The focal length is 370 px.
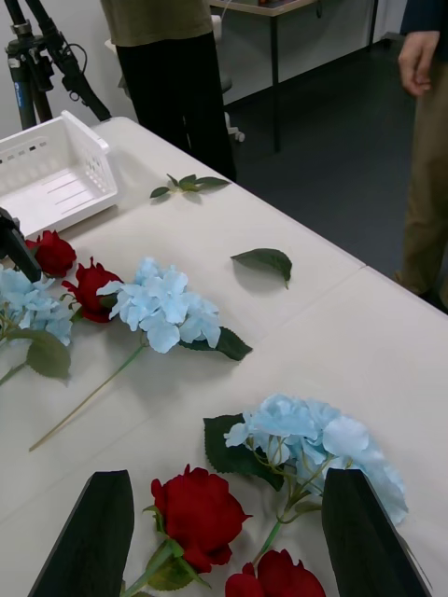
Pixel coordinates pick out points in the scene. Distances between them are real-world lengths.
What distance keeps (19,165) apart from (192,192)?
1.343 feet

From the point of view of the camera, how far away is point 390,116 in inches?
90.96

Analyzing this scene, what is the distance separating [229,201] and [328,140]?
6.005 feet

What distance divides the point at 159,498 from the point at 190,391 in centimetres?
14.1

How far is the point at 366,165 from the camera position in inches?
78.06

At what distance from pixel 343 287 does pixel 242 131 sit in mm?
2231

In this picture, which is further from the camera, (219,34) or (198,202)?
(219,34)

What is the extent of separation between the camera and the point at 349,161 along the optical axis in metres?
2.034

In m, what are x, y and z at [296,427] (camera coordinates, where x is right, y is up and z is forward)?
(0.069, -0.115, 0.329)

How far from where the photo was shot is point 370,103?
2.461m

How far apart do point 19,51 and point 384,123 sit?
6.813 ft

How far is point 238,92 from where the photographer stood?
2716 mm

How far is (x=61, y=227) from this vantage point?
67.7cm

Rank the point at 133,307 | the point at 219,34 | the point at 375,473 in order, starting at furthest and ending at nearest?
1. the point at 219,34
2. the point at 133,307
3. the point at 375,473

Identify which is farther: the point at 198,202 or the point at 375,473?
the point at 198,202

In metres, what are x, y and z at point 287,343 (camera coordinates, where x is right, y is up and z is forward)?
(0.087, -0.057, 0.474)

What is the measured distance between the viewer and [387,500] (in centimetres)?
29.8

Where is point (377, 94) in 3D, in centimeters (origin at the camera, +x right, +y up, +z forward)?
(110.2, 143.2, 253.0)

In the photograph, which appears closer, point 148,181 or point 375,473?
point 375,473

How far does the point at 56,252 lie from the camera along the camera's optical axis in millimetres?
598

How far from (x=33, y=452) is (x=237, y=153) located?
7.116ft

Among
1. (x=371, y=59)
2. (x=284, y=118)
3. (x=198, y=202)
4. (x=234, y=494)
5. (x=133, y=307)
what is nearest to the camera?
(x=234, y=494)

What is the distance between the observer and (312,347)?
46.5 centimetres
